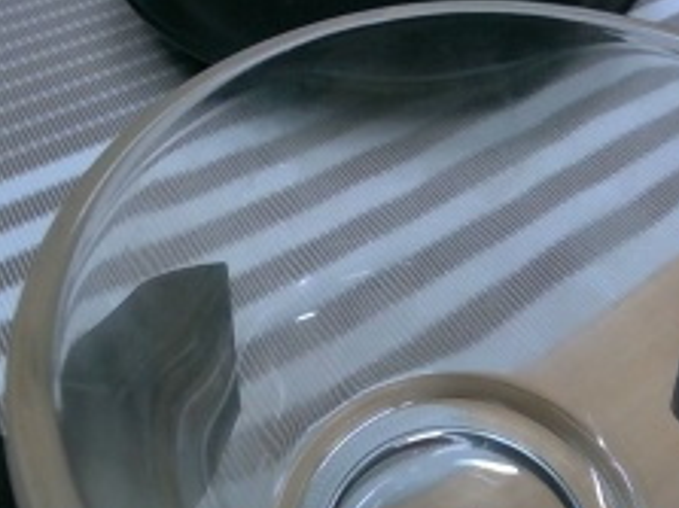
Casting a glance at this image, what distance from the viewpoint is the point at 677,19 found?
0.871ft

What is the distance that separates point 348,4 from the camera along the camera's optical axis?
0.910ft

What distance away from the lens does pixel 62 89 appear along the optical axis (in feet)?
0.839

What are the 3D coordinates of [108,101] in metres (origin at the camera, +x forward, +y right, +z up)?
(0.250, -0.083, 0.055)

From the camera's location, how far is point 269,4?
27.9 centimetres

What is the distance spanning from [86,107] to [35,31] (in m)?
0.057

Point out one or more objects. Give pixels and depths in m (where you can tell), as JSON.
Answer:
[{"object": "placemat", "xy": [59, 104], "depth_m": 0.250}, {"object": "glass", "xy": [482, 320]}]

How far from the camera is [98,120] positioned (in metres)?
0.244

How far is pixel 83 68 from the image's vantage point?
26.3 cm

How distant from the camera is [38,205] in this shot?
0.720 ft

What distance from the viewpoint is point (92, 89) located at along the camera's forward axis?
10.04 inches

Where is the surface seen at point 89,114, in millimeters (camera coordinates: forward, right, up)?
(246, -88, 50)
